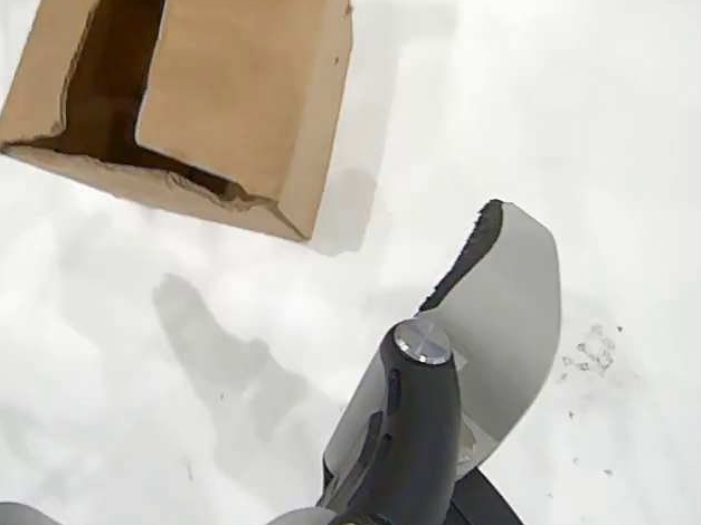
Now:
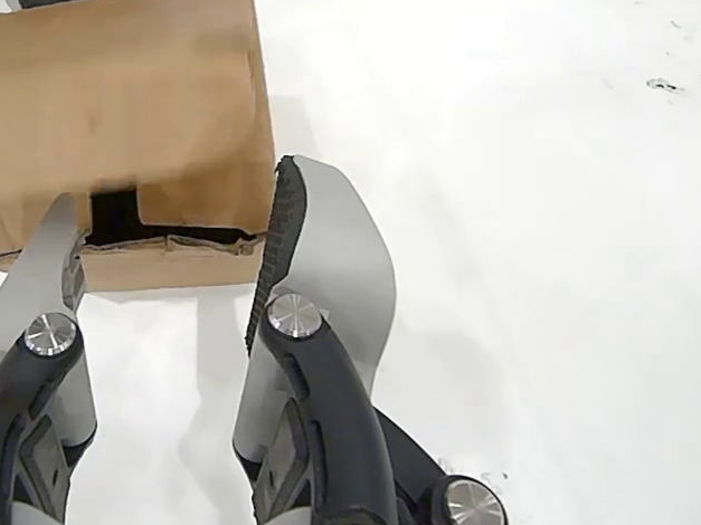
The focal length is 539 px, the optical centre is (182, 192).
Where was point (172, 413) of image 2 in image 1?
[252, 271]
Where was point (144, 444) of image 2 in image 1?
[225, 301]
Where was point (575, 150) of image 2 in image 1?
out of view
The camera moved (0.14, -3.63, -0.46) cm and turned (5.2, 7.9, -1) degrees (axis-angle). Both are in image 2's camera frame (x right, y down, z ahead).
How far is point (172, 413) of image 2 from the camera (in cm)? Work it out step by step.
Match in image 1: (252, 271)
Lens distortion: small
Without the rotation = (252, 271) rotated by (-5.2, -7.9, 1) degrees = (176, 322)
Shift in y = 322 - 413 = -91 px
Pixels from centre = 322 - 192 = 130 px
Depth = (focal length * move down - pixels from centre * move ahead) / shift = (539 * (-3.63) - 130 * (-0.46)) / (-91) = (-1956.57 - (-59.8)) / (-91) = -1896.77 / (-91) = 20.8 cm
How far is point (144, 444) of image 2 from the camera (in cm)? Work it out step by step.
Match in image 1: (225, 301)
Lens distortion: small
Without the rotation = (225, 301) rotated by (-5.2, -7.9, 1) degrees = (148, 353)
Shift in y = 353 - 444 = -91 px
Pixels from centre = 353 - 192 = 161 px
Depth = (focal length * move down - pixels from centre * move ahead) / shift = (539 * (-3.63) - 161 * (-0.46)) / (-91) = (-1956.57 - (-74.06)) / (-91) = -1882.51 / (-91) = 20.7 cm
